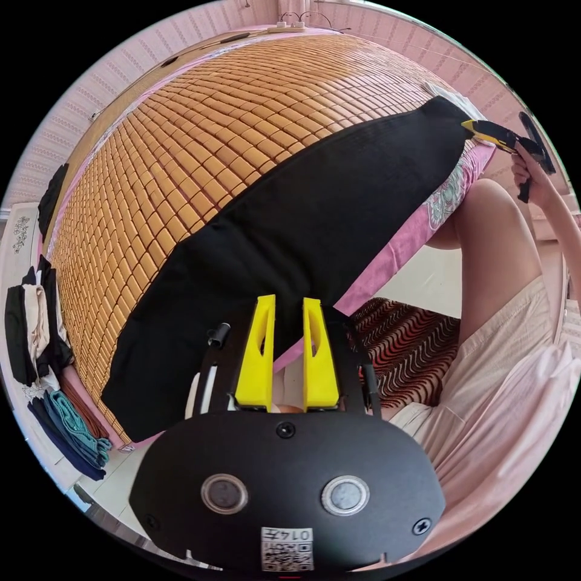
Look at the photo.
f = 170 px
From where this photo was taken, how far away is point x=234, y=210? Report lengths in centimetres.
18.7 cm
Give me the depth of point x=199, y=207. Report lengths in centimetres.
20.0 cm
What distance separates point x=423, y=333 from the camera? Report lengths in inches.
12.5 in
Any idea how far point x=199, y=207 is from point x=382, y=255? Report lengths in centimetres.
26.2 cm
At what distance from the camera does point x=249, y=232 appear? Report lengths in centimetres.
18.6 cm
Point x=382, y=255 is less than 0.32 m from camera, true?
yep
